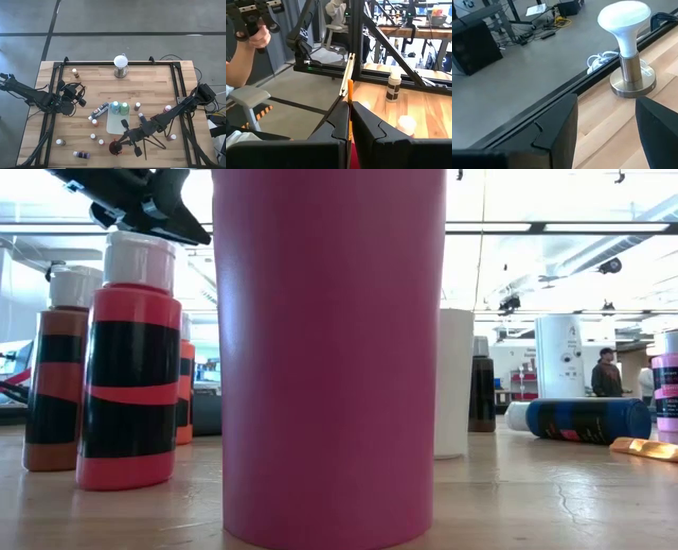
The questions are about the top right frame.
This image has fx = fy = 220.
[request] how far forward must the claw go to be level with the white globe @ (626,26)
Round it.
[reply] About 0.27 metres
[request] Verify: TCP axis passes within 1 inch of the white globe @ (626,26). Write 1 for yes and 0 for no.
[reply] 0
